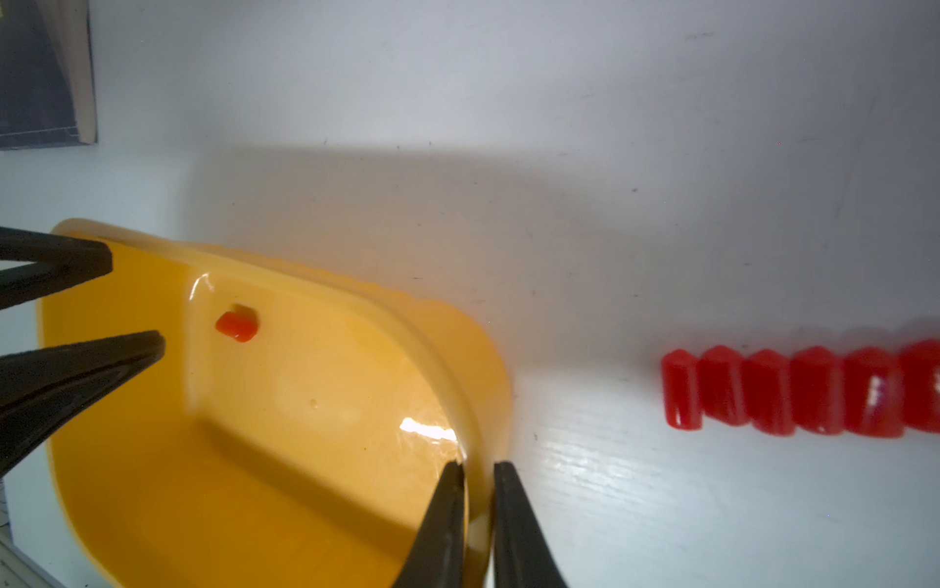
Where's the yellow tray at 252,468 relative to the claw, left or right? left
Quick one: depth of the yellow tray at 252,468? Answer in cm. approx. 19.8 cm
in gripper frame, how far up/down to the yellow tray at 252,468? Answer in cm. down: 8.9 cm
